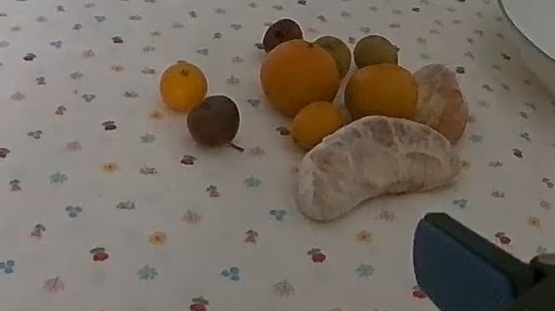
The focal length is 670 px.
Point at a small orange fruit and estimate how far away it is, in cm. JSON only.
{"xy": [296, 71], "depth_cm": 34.3}
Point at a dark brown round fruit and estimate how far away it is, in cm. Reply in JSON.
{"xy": [212, 124], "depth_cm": 31.9}
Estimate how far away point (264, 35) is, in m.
0.432
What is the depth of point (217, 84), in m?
0.376
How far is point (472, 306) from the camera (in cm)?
10.8
